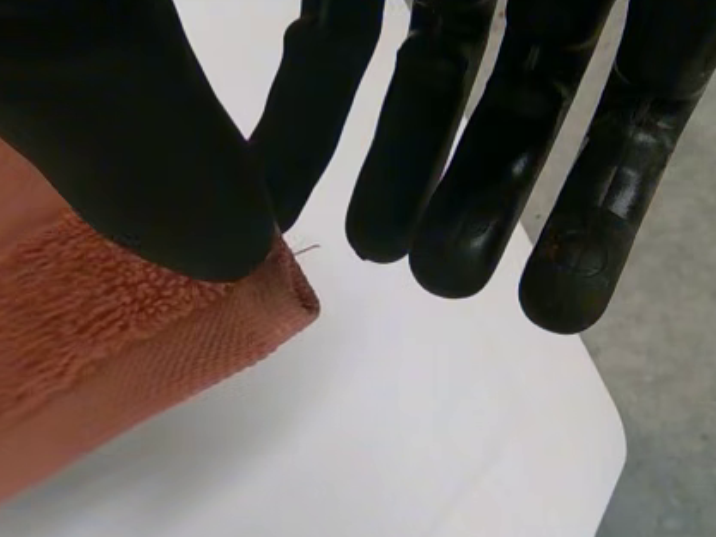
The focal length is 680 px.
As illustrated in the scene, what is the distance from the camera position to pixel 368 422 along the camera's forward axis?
39.5cm

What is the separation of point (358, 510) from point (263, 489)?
0.066m

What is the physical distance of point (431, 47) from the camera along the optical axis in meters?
0.145

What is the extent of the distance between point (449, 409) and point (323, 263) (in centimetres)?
13.6

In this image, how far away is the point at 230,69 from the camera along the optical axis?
1.516ft

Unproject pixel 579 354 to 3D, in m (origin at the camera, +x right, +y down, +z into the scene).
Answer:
(0.221, 0.086, 0.673)

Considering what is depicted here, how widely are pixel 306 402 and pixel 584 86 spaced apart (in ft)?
1.390

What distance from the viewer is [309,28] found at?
15.0 cm

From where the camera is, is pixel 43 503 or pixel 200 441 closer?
pixel 43 503

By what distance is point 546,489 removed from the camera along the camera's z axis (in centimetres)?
52.7

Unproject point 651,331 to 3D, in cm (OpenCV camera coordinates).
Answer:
(28.6, 6.2, 65.7)

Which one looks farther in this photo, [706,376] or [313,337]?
[706,376]

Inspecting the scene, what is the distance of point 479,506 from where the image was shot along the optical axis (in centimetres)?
44.9

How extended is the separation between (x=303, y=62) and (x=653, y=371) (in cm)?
61.7

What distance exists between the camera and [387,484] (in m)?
0.388

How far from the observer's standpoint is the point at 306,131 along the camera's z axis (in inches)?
5.95

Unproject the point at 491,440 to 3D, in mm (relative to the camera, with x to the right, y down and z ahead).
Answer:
(98, 126, 491)

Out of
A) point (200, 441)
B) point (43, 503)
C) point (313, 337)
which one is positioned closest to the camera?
point (43, 503)

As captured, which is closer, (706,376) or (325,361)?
(325,361)

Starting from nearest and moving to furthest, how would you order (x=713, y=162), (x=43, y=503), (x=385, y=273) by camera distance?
(x=43, y=503)
(x=385, y=273)
(x=713, y=162)

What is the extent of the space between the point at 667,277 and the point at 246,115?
0.419m

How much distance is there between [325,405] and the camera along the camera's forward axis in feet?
1.229

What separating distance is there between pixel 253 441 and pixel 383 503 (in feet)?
0.319
